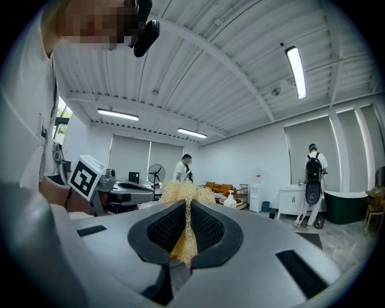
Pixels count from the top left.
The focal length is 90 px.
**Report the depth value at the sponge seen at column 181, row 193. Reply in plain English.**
It's 0.10 metres away.

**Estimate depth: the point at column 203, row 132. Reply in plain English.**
Roughly 3.69 metres from the viewpoint.

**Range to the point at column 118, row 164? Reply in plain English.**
Somewhere near 2.91 metres.

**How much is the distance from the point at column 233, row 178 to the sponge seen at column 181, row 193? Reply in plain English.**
~3.63 metres

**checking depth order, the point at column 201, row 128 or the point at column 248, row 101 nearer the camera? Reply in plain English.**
Looks like the point at column 248, row 101.

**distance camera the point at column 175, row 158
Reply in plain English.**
Close to 4.23 metres.

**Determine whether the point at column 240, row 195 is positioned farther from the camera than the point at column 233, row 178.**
No.

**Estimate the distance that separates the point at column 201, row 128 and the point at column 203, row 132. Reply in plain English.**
Around 0.87 metres.

